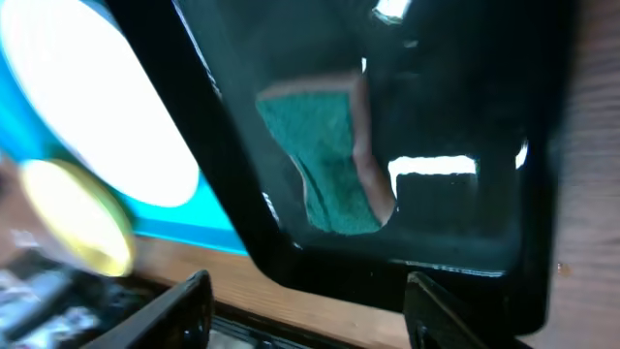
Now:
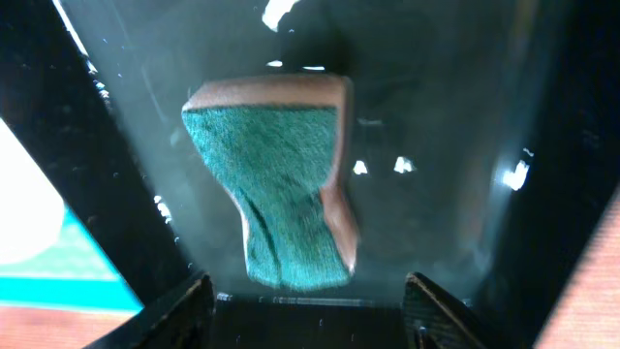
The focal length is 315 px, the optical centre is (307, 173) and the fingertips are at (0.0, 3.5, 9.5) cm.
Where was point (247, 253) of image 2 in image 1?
[306, 205]
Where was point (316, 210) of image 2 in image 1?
[349, 172]
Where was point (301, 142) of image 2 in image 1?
[327, 117]
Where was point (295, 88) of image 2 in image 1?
[322, 80]
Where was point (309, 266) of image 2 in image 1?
[347, 216]
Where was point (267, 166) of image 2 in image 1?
[307, 135]
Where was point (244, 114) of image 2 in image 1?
[290, 100]
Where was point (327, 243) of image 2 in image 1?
[361, 199]
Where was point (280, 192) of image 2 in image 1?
[319, 155]
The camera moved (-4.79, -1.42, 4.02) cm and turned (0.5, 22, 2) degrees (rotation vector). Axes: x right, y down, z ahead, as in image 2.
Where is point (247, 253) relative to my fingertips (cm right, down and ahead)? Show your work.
Match in image 1: (306, 205)
Lens distortion: small
With the camera's turn undone = (306, 205) rotated by (-0.5, -22, -2) degrees = (180, 213)
Disparity in x = 180 - 247 = -67 px
Pixels from centre = 180 - 307 = -127 px
Depth = (focal length * move right - pixels from centre * move ahead) / disparity = (315 * (-4.79) - (-127) * 4.02) / (-67) = (-1508.85 - (-510.54)) / (-67) = -998.31 / (-67) = 14.9 cm
Right of the camera = (x - centre x) * depth / focal length = (247 - 307) * 14.9 / 315 = -2.8 cm
Down from the camera = (y - centre y) * depth / focal length = (253 - 173) * 14.9 / 315 = 3.8 cm
From the fingertips = (right, down, depth) - fingertips = (-2.8, 3.8, 14.9) - (0.0, 3.5, 9.5) = (-2.8, 0.3, 5.4) cm
Would closing now pinch that exact spot? no
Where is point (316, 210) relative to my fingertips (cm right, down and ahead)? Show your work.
Match in image 1: (349, 172)
Lens distortion: small
With the camera's turn undone = (349, 172) rotated by (-0.5, -22, -2) degrees = (226, 175)
Disparity in x = 226 - 316 = -90 px
Pixels from centre = 226 - 307 = -81 px
Depth = (focal length * move right - pixels from centre * move ahead) / disparity = (315 * (-4.79) - (-81) * 4.02) / (-90) = (-1508.85 - (-325.62)) / (-90) = -1183.23 / (-90) = 13.1 cm
Right of the camera = (x - centre x) * depth / focal length = (316 - 307) * 13.1 / 315 = 0.4 cm
Down from the camera = (y - centre y) * depth / focal length = (210 - 173) * 13.1 / 315 = 1.5 cm
From the fingertips = (right, down, depth) - fingertips = (0.4, 1.5, 13.1) - (0.0, 3.5, 9.5) = (0.4, -2.0, 3.6) cm
Would closing now pinch that exact spot? no
